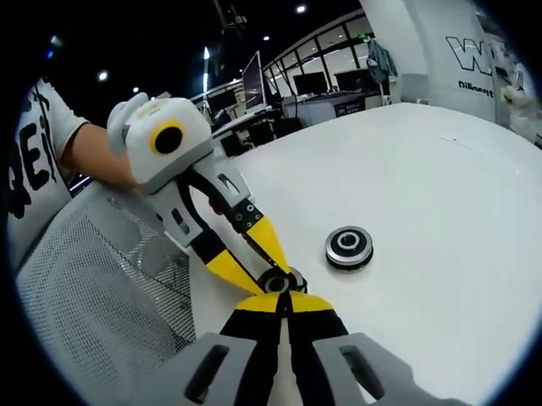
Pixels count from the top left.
**Question:** What distance separates the held wheel located at 276,282 from the camera? Tell me briefly.
**Answer:** The depth is 0.136 meters.

**Question:** Camera-to-point at 332,167 range? Tell me briefly.
**Answer:** Maybe 0.305 meters.

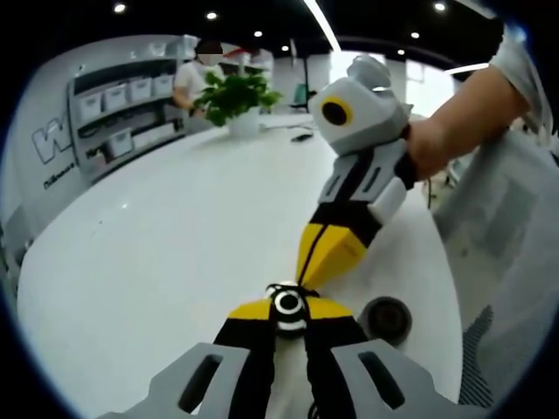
**Question:** What distance separates the metal wheel located at 288,301 from the camera? Tell me briefly.
**Answer:** The depth is 0.125 meters.

**Question:** Camera-to-point at 293,265 range? Tell me briefly.
**Answer:** Maybe 0.173 meters.

